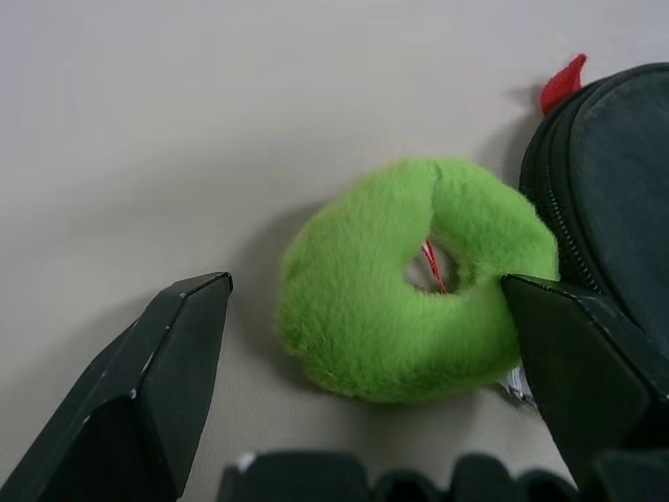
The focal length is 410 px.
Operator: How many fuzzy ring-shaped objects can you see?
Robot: Just one.
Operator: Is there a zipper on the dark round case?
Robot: Yes, there is.
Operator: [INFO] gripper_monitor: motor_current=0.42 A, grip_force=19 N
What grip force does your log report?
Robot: The log reports a grip force of 19 N.
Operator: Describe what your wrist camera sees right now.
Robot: A fuzzy green ring lies on a pale, plain surface, with a bit of red cord showing through its hole. Black gripper fingers reach in from both sides at the bottom, and a dark zippered case with a red tab sits at the right.
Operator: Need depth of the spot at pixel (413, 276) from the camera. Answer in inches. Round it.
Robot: 5
